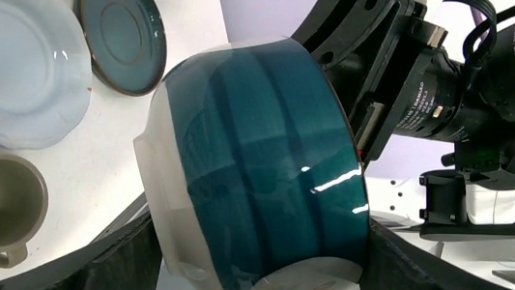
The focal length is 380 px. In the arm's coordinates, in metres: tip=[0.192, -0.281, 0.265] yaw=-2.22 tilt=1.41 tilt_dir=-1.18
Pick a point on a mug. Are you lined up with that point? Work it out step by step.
Mug: at (7, 187)
Spot straight below the gripper: left of the picture
Error right in the picture ≈ 0.064 m
Error up in the picture ≈ 0.023 m
Picture right, in the arm's axes = (cos(yaw), sin(yaw)) = (cos(-2.22), sin(-2.22)) = (-0.605, -0.797)
Picture up, in the arm's axes = (-sin(yaw), cos(yaw)) = (0.797, -0.605)
Move = error right * picture right + error up * picture up = 0.064 * (-0.605, -0.797) + 0.023 * (0.797, -0.605) = (-0.020, -0.065) m
New position = tip + move = (0.192, -0.281) + (-0.020, -0.065) = (0.172, -0.346) m
Distance to move = sqrt((-0.020)^2 + (-0.065)^2) = 0.068 m
Lined up (within 0.02 m)? 0.068 >= 0.02, so no
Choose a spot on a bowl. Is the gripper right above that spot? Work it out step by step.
Bowl: at (247, 155)
Spot straight below the gripper: left of the picture
Error right in the picture ≈ -0.043 m (measured parallel to the ground, though from here the point appears right of the landing spot)
Error up in the picture ≈ 0.017 m
Picture right, in the arm's axes = (cos(yaw), sin(yaw)) = (cos(-2.22), sin(-2.22)) = (-0.605, -0.797)
Picture up, in the arm's axes = (-sin(yaw), cos(yaw)) = (0.797, -0.605)
Move = error right * picture right + error up * picture up = -0.043 * (-0.605, -0.797) + 0.017 * (0.797, -0.605) = (0.040, 0.024) m
New position = tip + move = (0.192, -0.281) + (0.040, 0.024) = (0.232, -0.257) m
Distance to move = sqrt(0.040^2 + 0.024^2) = 0.047 m
Lined up (within 0.02 m)? 0.047 >= 0.02, so no
